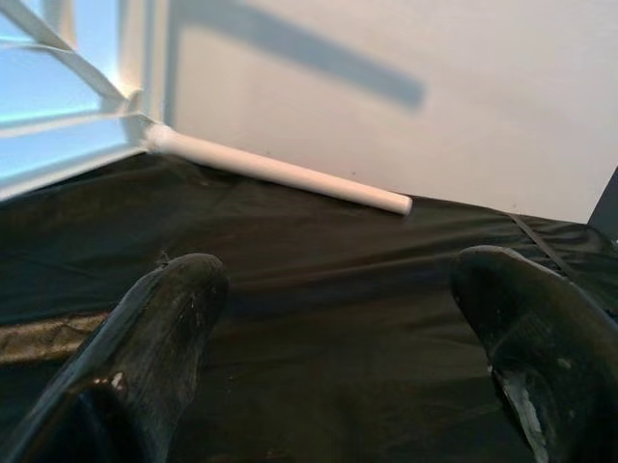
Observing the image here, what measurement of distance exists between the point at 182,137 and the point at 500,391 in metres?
0.548

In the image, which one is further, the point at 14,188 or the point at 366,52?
the point at 366,52

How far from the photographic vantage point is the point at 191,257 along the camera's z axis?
9.0 cm

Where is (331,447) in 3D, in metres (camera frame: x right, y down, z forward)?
(0.010, 0.104, 0.184)

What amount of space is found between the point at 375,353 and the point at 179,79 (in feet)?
1.906

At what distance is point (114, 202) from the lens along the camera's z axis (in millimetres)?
384

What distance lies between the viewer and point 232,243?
370 millimetres

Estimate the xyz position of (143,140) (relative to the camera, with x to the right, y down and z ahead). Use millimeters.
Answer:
(-230, -118, 538)

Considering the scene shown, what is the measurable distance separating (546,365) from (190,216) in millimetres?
378

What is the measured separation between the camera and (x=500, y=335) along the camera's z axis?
7.8 centimetres

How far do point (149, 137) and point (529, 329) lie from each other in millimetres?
557

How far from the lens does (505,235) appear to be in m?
0.581

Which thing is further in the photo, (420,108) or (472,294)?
(420,108)

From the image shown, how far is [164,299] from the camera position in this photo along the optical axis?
7.1 cm

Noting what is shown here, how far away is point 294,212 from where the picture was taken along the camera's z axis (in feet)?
1.617

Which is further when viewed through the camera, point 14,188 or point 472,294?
point 14,188

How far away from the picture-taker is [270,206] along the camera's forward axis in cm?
49.5
